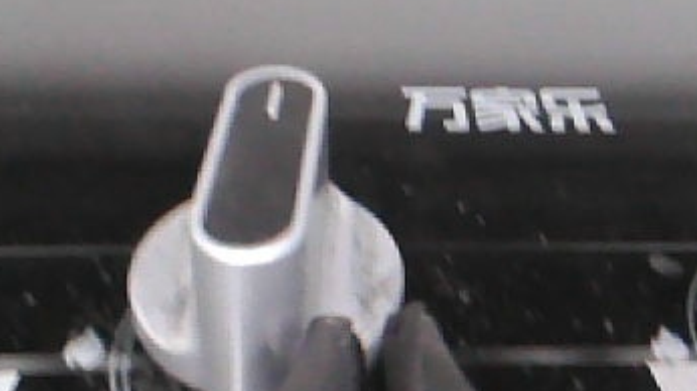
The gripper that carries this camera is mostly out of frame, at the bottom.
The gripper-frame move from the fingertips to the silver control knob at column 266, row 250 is 0.014 meters to the left, 0.005 meters up and 0.023 meters forward.
